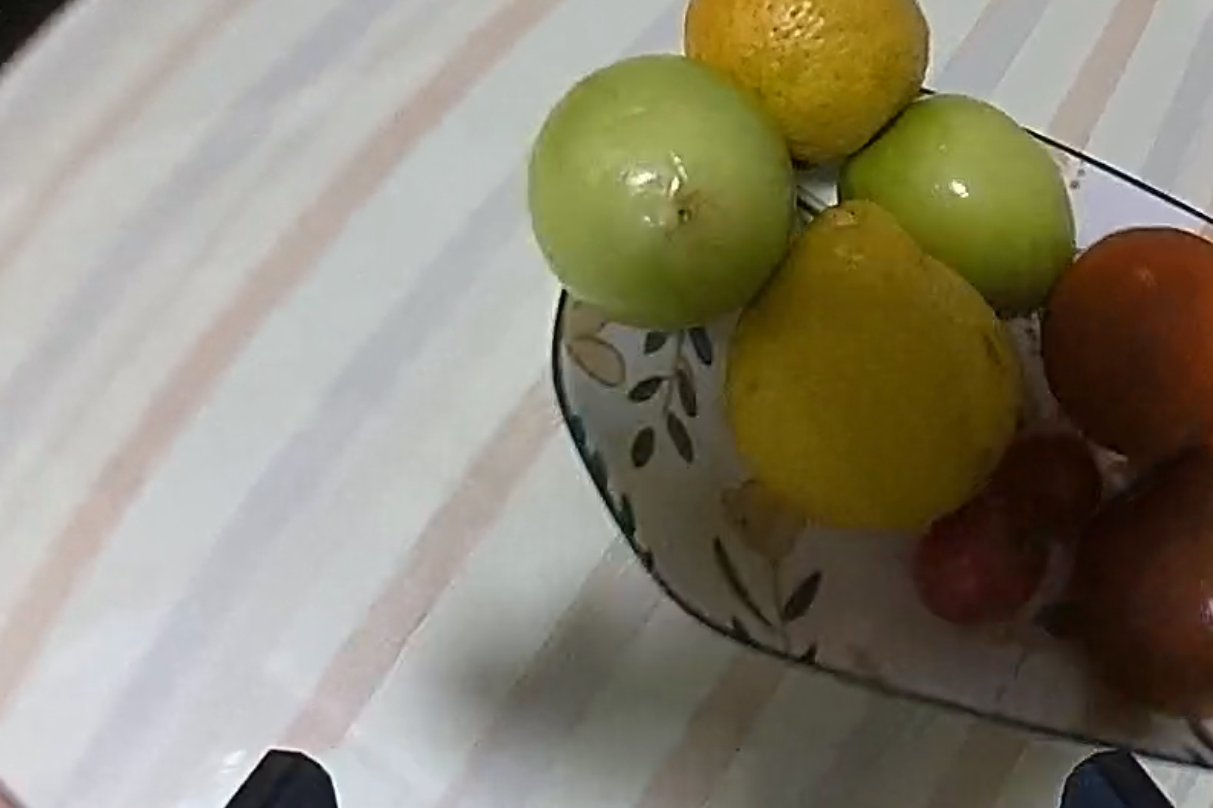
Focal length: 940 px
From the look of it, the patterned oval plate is 0.210 metres from the camera.
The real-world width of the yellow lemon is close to 0.057 metres.
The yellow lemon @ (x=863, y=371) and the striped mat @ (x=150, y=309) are 0.183 metres apart.
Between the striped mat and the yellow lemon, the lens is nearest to the yellow lemon.
